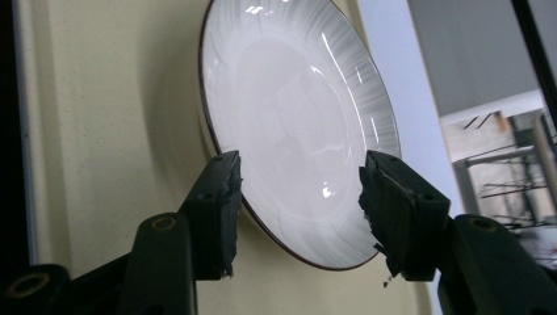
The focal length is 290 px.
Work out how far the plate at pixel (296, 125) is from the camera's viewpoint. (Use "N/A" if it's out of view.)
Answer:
Approximately 19.3 cm.
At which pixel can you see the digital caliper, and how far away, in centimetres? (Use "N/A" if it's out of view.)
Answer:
N/A
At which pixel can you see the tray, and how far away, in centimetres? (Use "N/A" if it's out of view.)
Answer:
(99, 131), 11.5 cm
